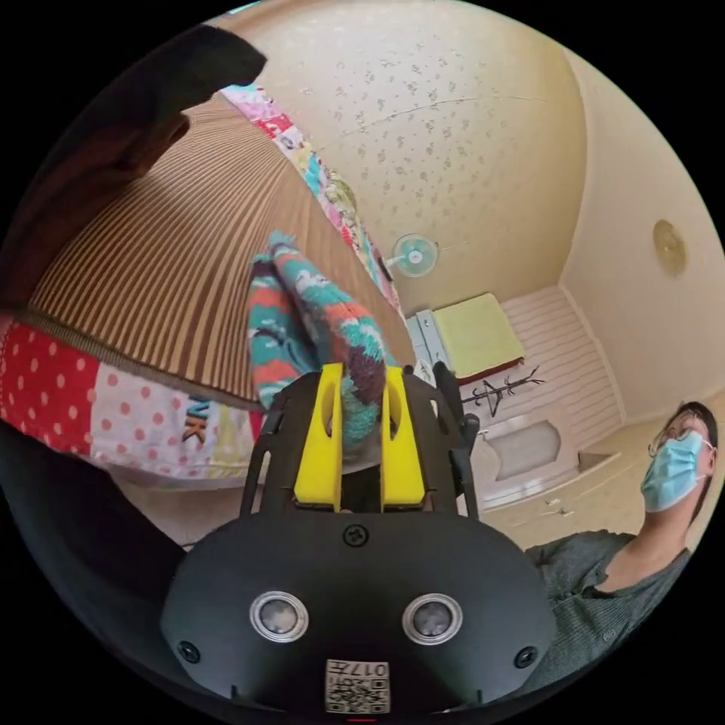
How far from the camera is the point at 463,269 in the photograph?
93.21 inches

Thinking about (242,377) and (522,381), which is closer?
(242,377)

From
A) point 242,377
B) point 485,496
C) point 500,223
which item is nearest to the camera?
point 242,377

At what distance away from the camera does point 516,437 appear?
2.40m

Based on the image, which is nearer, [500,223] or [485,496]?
[500,223]

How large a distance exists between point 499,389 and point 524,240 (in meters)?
1.99

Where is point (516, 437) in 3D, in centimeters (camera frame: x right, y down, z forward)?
(209.1, 93.7, 240.7)

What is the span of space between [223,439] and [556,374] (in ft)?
11.91

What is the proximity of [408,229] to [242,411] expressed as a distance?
221.6 centimetres

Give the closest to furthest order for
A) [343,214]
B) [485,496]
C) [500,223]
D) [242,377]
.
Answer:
1. [242,377]
2. [343,214]
3. [500,223]
4. [485,496]

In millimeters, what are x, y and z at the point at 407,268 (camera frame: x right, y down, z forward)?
(400, -941, 1832)

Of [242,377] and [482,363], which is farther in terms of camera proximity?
[482,363]

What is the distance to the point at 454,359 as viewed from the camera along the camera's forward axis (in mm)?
2706

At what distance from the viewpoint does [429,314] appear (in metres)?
2.95

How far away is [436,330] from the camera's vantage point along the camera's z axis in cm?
283.5

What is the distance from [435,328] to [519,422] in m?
1.78

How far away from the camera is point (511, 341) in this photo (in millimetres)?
2459

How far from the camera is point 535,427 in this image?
2309 millimetres

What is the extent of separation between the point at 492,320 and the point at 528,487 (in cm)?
241.2

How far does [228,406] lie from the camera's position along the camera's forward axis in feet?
0.71

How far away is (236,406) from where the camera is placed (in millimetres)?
228

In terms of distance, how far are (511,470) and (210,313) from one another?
338.7 cm

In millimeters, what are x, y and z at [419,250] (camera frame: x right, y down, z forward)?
(495, -1071, 1704)
